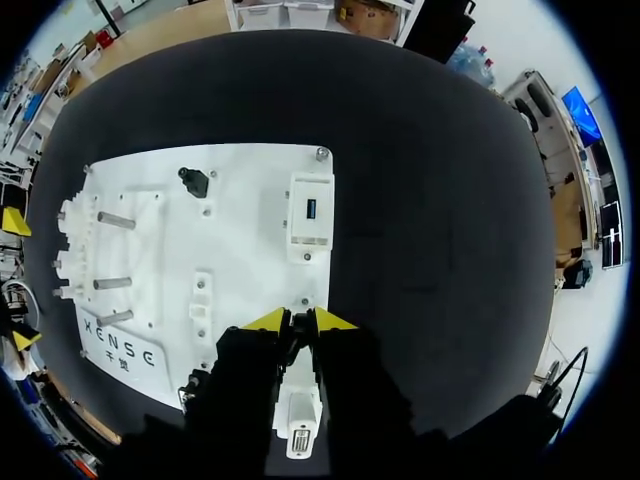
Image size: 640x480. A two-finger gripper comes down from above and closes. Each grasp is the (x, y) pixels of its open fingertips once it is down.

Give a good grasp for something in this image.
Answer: [[273, 213], [344, 216]]

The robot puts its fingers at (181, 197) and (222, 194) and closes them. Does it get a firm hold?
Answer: Yes

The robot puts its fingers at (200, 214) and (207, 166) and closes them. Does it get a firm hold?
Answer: Yes

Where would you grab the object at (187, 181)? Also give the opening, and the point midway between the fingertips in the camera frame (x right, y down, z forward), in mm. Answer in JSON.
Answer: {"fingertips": [[184, 189], [220, 189]], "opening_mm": 30, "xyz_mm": [-76, -32, 135]}

